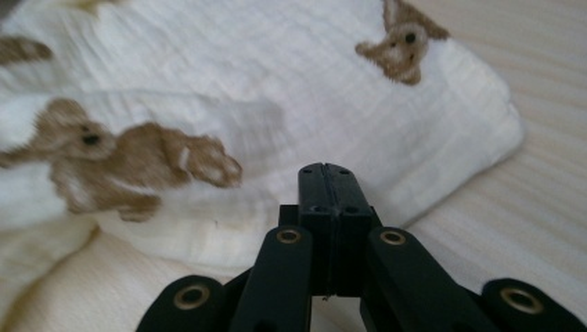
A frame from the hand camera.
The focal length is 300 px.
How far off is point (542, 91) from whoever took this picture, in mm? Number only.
127
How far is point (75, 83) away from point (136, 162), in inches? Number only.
3.7
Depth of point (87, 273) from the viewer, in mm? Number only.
115
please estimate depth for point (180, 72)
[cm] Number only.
15.7
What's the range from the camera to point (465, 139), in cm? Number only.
12.2
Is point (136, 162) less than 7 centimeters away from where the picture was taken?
nope
